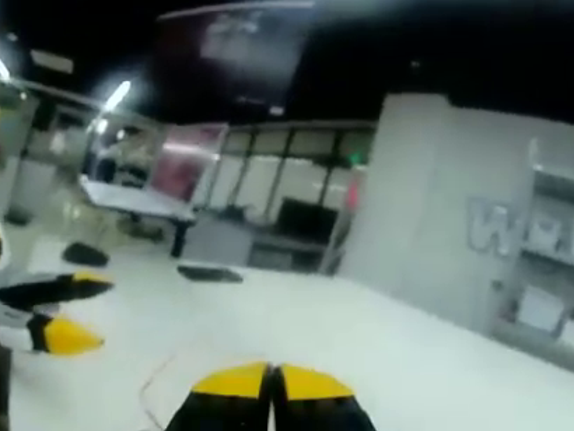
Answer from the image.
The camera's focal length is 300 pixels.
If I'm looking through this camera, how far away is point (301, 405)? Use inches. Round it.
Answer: Roughly 3 inches.
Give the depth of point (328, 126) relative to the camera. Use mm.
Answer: Roughly 4366 millimeters.
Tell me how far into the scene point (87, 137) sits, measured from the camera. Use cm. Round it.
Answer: Roughly 402 centimeters.
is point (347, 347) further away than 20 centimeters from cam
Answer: Yes.
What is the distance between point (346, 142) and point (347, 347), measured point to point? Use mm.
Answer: Roughly 3928 millimeters.
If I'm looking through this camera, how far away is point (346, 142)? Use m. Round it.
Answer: Roughly 4.15 meters.
